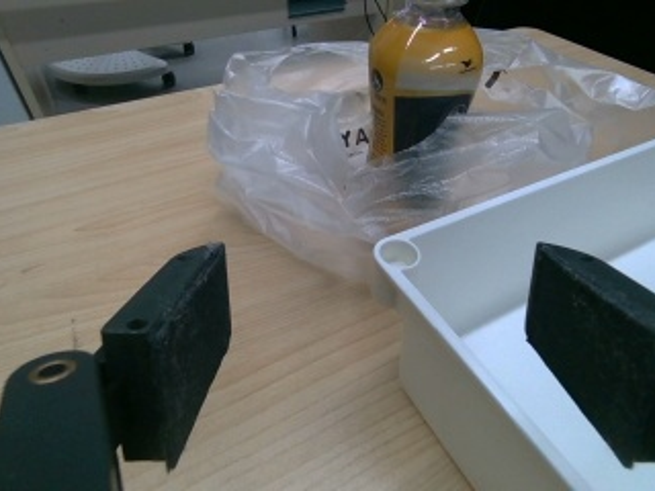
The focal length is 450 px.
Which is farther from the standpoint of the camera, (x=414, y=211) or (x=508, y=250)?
(x=508, y=250)

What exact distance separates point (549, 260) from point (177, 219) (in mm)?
271

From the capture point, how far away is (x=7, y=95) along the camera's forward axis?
118.8 centimetres

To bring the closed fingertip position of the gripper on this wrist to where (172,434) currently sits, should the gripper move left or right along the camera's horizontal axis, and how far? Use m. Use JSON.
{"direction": "left", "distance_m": 0.036}

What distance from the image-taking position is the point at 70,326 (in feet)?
0.815

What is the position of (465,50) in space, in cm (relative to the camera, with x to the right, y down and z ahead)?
(6.6, -9.3, 20.9)

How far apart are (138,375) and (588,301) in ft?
0.255

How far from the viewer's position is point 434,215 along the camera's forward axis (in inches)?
7.99

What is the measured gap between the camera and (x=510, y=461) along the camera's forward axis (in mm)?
150

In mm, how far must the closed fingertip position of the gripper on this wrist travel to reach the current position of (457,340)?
57

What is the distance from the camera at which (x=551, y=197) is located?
0.223 m

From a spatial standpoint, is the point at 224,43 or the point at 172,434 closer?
the point at 172,434

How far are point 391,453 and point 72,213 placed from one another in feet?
0.877

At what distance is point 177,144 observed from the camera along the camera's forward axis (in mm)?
388

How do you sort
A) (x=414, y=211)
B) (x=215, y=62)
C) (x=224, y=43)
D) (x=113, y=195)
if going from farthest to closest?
(x=224, y=43) > (x=215, y=62) > (x=113, y=195) > (x=414, y=211)

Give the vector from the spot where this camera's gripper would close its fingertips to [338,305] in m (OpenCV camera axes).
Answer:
(-0.004, 0.028, 0.150)

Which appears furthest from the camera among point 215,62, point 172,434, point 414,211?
point 215,62

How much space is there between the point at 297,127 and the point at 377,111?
1.83 inches

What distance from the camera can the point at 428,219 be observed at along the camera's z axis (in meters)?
0.202

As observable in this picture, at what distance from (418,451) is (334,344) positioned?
69mm

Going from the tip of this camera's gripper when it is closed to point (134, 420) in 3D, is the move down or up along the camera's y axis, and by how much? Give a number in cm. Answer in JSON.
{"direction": "down", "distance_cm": 2.0}

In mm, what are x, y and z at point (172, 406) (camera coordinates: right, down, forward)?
(-25, 26, 72)

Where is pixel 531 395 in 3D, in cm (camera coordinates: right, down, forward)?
(10.3, 7.6, 22.2)

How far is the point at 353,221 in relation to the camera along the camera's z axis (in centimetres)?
19.1

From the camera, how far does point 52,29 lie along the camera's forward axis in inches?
45.98

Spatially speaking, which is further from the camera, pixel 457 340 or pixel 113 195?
pixel 113 195

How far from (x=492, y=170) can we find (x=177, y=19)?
1363 millimetres
